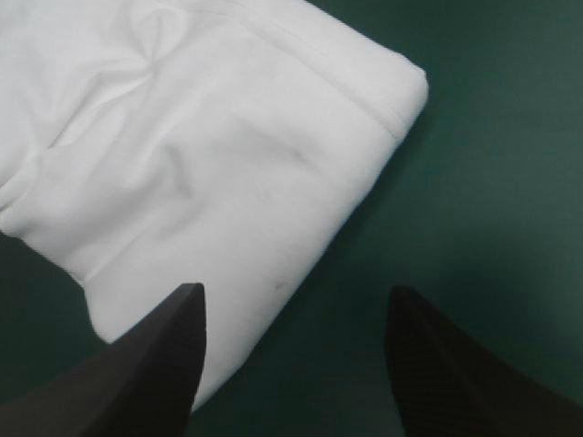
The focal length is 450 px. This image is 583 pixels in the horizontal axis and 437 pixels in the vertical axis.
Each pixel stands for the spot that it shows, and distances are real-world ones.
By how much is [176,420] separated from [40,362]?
19.4 centimetres

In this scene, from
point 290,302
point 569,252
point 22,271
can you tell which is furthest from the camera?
point 22,271

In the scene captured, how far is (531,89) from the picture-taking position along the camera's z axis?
169 mm

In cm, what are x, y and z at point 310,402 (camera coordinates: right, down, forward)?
(0.8, 7.6, 19.2)

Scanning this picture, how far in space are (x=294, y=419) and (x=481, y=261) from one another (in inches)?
3.91

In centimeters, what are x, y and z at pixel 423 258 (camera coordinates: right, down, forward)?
(5.1, 1.5, 17.9)

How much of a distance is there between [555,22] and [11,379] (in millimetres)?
319

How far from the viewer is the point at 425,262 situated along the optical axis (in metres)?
0.178

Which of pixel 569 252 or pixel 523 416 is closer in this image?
pixel 523 416

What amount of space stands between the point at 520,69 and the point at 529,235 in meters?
0.063

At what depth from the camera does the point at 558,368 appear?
15.7cm

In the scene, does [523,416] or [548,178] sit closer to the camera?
[523,416]

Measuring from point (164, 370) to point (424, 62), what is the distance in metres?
0.156

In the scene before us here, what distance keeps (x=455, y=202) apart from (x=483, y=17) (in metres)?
0.076

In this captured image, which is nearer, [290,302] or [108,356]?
[108,356]

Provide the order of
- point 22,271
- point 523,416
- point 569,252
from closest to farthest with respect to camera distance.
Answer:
1. point 523,416
2. point 569,252
3. point 22,271

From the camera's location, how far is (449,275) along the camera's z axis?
17.4 cm

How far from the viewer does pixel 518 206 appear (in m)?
0.166

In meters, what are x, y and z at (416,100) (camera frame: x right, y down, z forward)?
(0.050, -0.047, 0.181)

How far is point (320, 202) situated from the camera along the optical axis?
184 mm

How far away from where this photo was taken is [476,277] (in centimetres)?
17.1

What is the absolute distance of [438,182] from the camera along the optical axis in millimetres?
178

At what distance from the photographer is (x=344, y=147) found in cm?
18.2
